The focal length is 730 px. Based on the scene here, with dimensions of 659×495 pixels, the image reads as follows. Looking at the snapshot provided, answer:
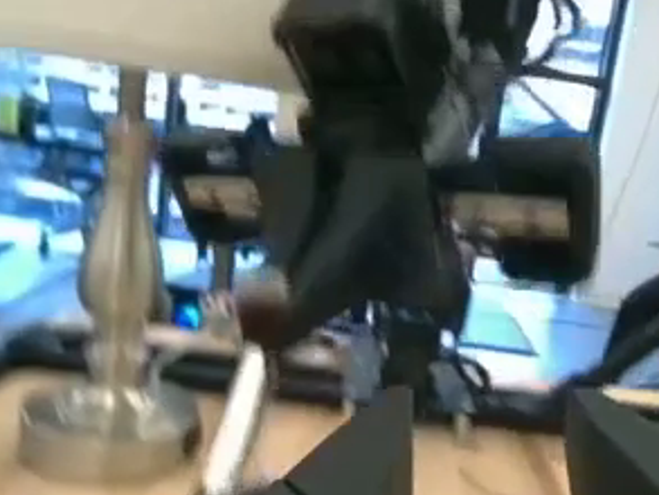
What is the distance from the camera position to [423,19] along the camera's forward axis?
0.287 m

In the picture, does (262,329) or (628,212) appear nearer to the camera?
(262,329)

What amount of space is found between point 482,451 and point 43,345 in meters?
0.427

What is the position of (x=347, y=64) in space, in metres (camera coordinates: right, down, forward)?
(0.008, -0.068, 0.279)

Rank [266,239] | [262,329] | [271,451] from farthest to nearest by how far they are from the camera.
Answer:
1. [271,451]
2. [266,239]
3. [262,329]

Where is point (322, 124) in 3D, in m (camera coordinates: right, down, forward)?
(-0.002, -0.049, 0.301)

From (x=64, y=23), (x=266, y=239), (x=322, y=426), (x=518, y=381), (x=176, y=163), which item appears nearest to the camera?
(x=266, y=239)

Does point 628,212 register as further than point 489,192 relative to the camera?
Yes

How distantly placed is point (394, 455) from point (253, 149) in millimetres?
242

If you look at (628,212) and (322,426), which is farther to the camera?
(628,212)

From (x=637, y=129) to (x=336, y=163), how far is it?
427.7 cm

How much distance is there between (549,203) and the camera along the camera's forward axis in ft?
0.842

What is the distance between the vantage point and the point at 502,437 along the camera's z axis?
0.674m

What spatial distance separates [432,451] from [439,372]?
0.352 feet

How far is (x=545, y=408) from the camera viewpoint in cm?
69.2

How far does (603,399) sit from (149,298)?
484 mm

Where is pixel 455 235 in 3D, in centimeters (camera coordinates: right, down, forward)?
(5.0, -0.5, 28.4)

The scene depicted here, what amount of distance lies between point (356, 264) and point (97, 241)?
1.058 feet

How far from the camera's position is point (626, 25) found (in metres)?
4.116

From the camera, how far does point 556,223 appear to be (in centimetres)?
25.9

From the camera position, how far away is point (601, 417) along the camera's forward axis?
89 millimetres

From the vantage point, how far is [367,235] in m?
0.267

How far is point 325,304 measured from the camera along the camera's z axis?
0.264 meters
